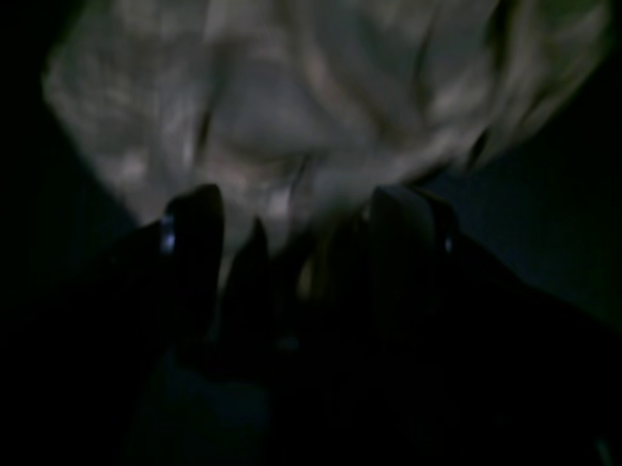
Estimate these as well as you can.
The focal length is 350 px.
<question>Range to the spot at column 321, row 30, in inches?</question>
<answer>Approximately 8.9in.</answer>
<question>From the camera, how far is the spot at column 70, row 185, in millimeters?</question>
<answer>Approximately 265mm.</answer>
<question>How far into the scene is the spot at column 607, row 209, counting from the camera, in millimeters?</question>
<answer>Approximately 168mm.</answer>
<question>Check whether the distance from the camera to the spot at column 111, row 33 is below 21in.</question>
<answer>Yes.</answer>
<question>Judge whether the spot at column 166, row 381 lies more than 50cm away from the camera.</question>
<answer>No.</answer>
